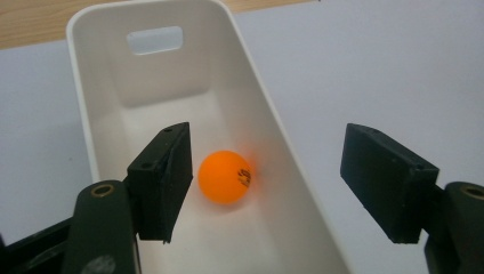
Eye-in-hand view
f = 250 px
- How wide is the small orange ball where the fingers would close on it in millimetres?
= 43
- please estimate depth for the long white plastic bin
In millimetres, please.
= 208
- How far apart, point to point, are the small orange ball located at (225, 176) and the long white plastic bin located at (142, 73) in millimetres?
= 111
